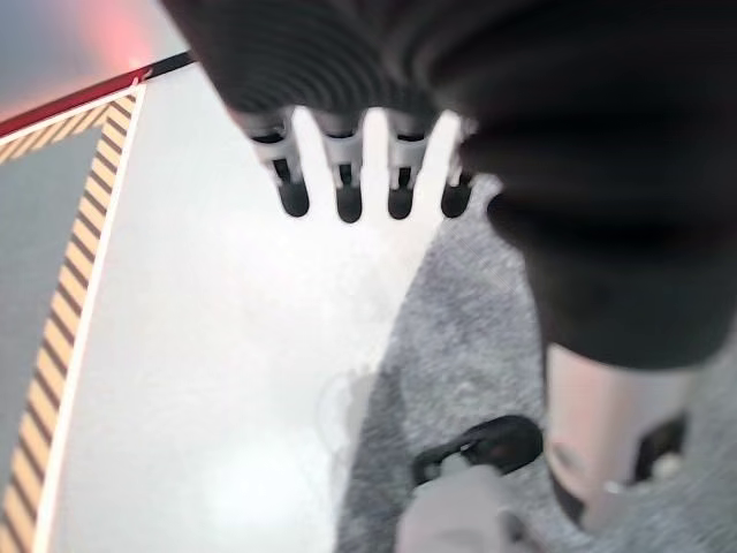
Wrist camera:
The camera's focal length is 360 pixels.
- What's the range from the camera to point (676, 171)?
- around 1.5 in
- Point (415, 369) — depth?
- around 23.7 in
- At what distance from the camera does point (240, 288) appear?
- around 27.9 in
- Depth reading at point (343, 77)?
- around 2.6 in
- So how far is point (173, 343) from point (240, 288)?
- around 6.3 in
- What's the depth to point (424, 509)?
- around 12.3 in
